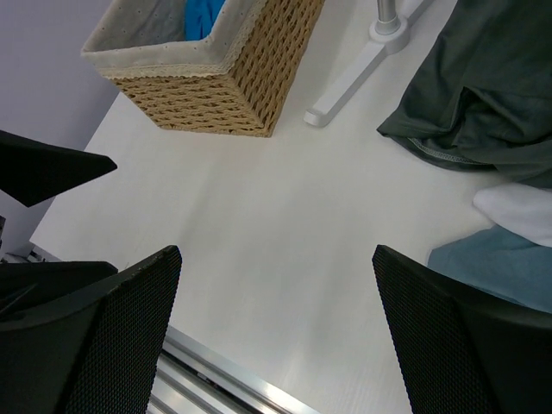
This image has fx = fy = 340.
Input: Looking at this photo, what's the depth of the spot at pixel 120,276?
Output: The depth is 10.8cm.
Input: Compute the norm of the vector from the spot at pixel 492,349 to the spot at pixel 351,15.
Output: Looks like 61.4cm.
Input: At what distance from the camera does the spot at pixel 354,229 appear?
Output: 41.7cm or so.
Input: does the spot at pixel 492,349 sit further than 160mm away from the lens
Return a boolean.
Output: false
